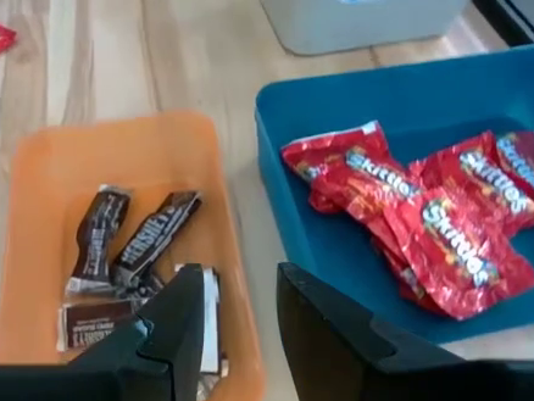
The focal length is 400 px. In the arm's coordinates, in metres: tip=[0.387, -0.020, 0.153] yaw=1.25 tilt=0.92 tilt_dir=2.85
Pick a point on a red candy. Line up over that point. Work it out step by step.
Red candy: pixel (526, 160)
Where the gripper would land: (242, 365)
Error right in the image ~ 0.227 m
Error up in the image ~ 0.157 m
Image right, in the arm's axes = (cos(yaw), sin(yaw)) = (cos(1.25), sin(1.25)) = (0.315, 0.949)
Image up, in the arm's axes = (-sin(yaw), cos(yaw)) = (-0.949, 0.315)
Move = error right * image right + error up * image up = 0.227 * (0.315, 0.949) + 0.157 * (-0.949, 0.315) = (-0.077, 0.265) m
Target = tip + move = (0.387, -0.020) + (-0.077, 0.265) = (0.310, 0.245) m
Length of the move = sqrt((-0.077)**2 + 0.265**2) = 0.276 m
Lined up before the move (within 0.02 m)? 0.276 >= 0.02, so no
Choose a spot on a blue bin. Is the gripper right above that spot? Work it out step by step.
Blue bin: pixel (528, 87)
Where the gripper would land: (242, 365)
Error right in the image ~ 0.240 m
Error up in the image ~ 0.216 m
Image right, in the arm's axes = (cos(yaw), sin(yaw)) = (cos(1.25), sin(1.25)) = (0.315, 0.949)
Image up, in the arm's axes = (-sin(yaw), cos(yaw)) = (-0.949, 0.315)
Move = error right * image right + error up * image up = 0.240 * (0.315, 0.949) + 0.216 * (-0.949, 0.315) = (-0.129, 0.296) m
Target = tip + move = (0.387, -0.020) + (-0.129, 0.296) = (0.258, 0.276) m
Length of the move = sqrt((-0.129)**2 + 0.296**2) = 0.323 m
Lined up (within 0.02 m)? 0.323 >= 0.02, so no
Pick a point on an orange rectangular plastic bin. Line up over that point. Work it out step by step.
Orange rectangular plastic bin: pixel (149, 154)
Where the gripper would land: (242, 365)
Error right in the image ~ -0.061 m
Error up in the image ~ 0.147 m
Image right, in the arm's axes = (cos(yaw), sin(yaw)) = (cos(1.25), sin(1.25)) = (0.315, 0.949)
Image up, in the arm's axes = (-sin(yaw), cos(yaw)) = (-0.949, 0.315)
Move = error right * image right + error up * image up = -0.061 * (0.315, 0.949) + 0.147 * (-0.949, 0.315) = (-0.159, -0.012) m
Target = tip + move = (0.387, -0.020) + (-0.159, -0.012) = (0.228, -0.032) m
Length of the move = sqrt((-0.159)**2 + (-0.012)**2) = 0.159 m
Lined up before the move (within 0.02 m)? 0.159 >= 0.02, so no
